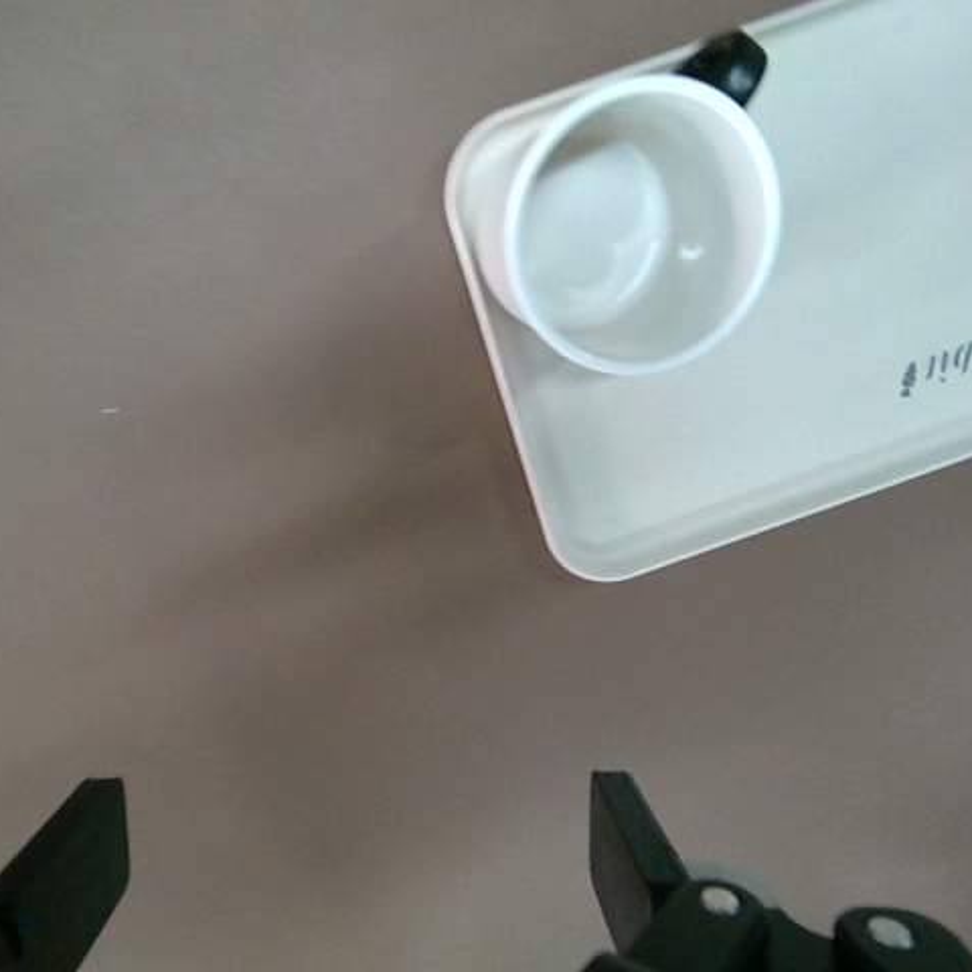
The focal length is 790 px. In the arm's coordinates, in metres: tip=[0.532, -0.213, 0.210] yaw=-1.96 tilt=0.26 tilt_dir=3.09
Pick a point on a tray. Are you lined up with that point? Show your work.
Tray: pixel (889, 359)
Spot straight below the gripper: (349, 479)
Offset right in the image ≈ 0.263 m
Offset up in the image ≈ 0.047 m
Image right, in the arm's axes = (cos(yaw), sin(yaw)) = (cos(-1.96), sin(-1.96)) = (-0.379, -0.925)
Image up, in the arm's axes = (-sin(yaw), cos(yaw)) = (0.925, -0.379)
Move = offset right * image right + offset up * image up = 0.263 * (-0.379, -0.925) + 0.047 * (0.925, -0.379) = (-0.056, -0.261) m
New position = tip + move = (0.532, -0.213) + (-0.056, -0.261) = (0.476, -0.474) m
Distance to move = sqrt((-0.056)^2 + (-0.261)^2) = 0.267 m
Lined up (within 0.02 m)? 0.267 >= 0.02, so no
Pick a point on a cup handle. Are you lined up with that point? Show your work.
Cup handle: pixel (727, 61)
Spot straight below the gripper: (349, 479)
Offset right in the image ≈ 0.139 m
Offset up in the image ≈ 0.165 m
Image right, in the arm's axes = (cos(yaw), sin(yaw)) = (cos(-1.96), sin(-1.96)) = (-0.379, -0.925)
Image up, in the arm's axes = (-sin(yaw), cos(yaw)) = (0.925, -0.379)
Move = offset right * image right + offset up * image up = 0.139 * (-0.379, -0.925) + 0.165 * (0.925, -0.379) = (0.100, -0.191) m
New position = tip + move = (0.532, -0.213) + (0.100, -0.191) = (0.632, -0.404) m
Distance to move = sqrt(0.100^2 + (-0.191)^2) = 0.216 m
Lined up (within 0.02 m)? 0.216 >= 0.02, so no
